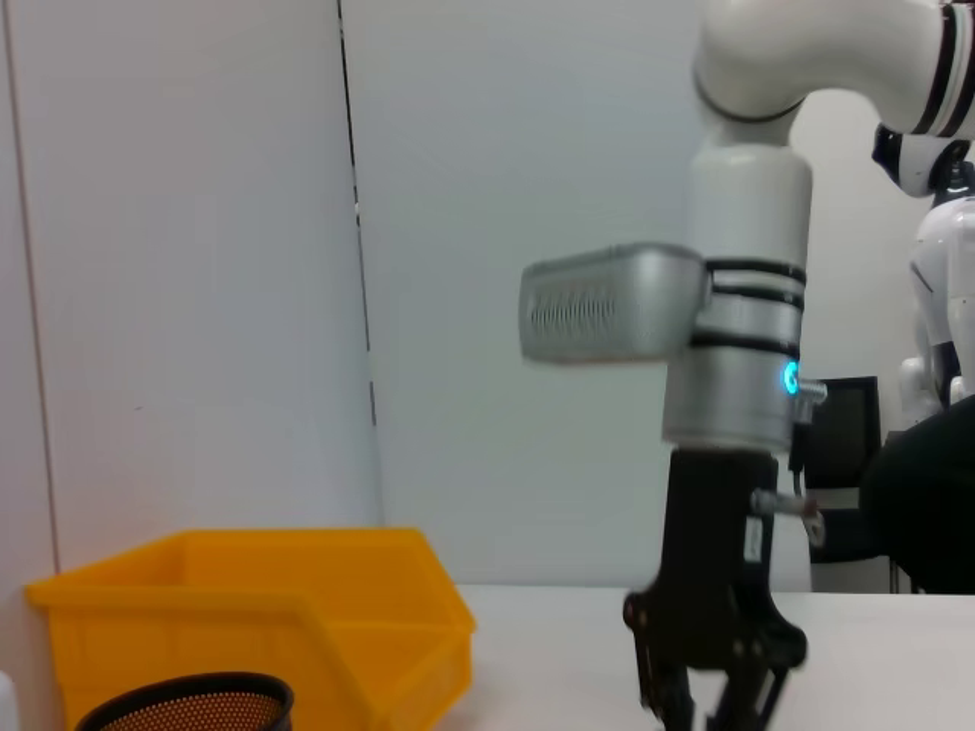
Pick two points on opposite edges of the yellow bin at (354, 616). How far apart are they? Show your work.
Actual size ≈ 23.9 cm
Edges: (49, 630), (473, 630)
Size in pixels = 473 − 49 = 424 px
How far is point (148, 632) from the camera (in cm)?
49.7
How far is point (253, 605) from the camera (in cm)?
46.5
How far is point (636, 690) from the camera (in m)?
0.61
